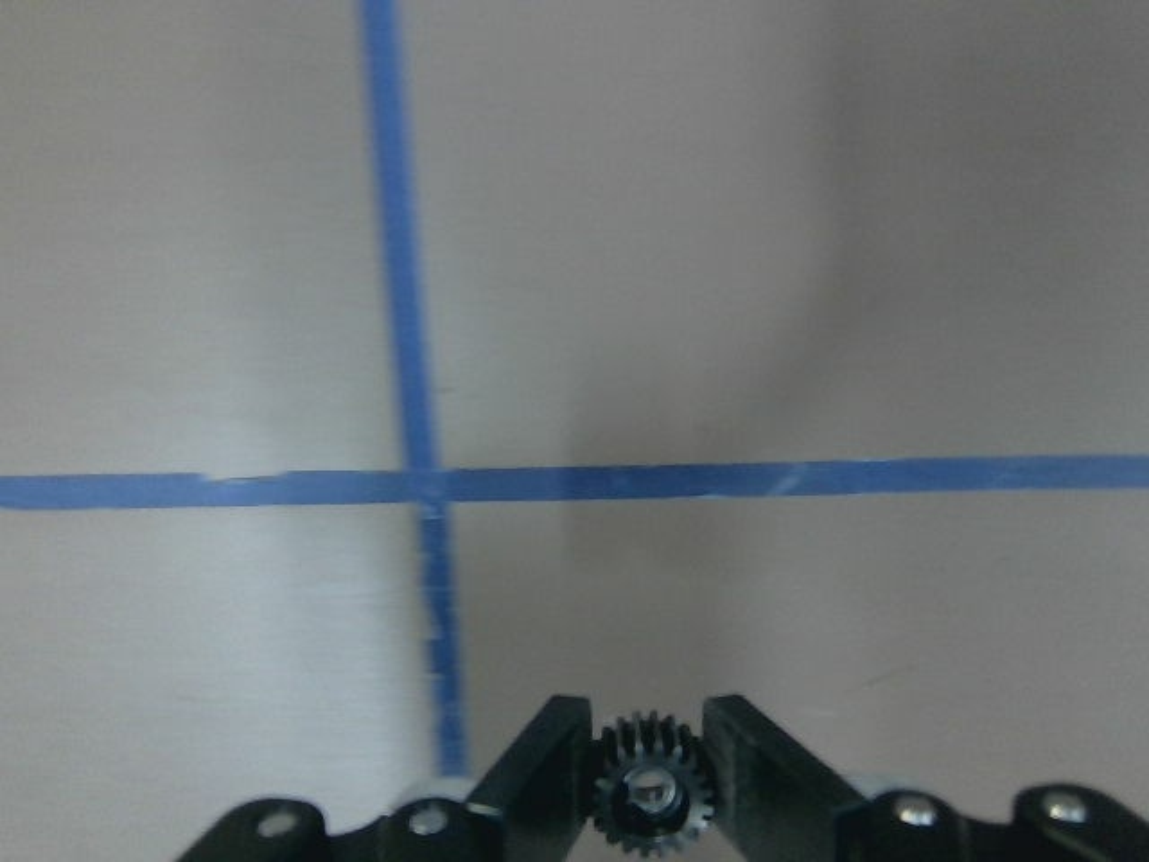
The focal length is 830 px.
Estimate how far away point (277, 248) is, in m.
0.244
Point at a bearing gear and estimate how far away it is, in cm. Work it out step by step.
Location: (652, 785)
Edge pixels: (595, 783), (711, 783)
Apparent size = 711 - 595 = 116 px
Real size: about 2.1 cm
Distance from the camera = focal length * real size / apparent size = 830 * 2.1 / 116 = 15.0 cm
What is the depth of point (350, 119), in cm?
23.6
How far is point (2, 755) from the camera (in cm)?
27.9
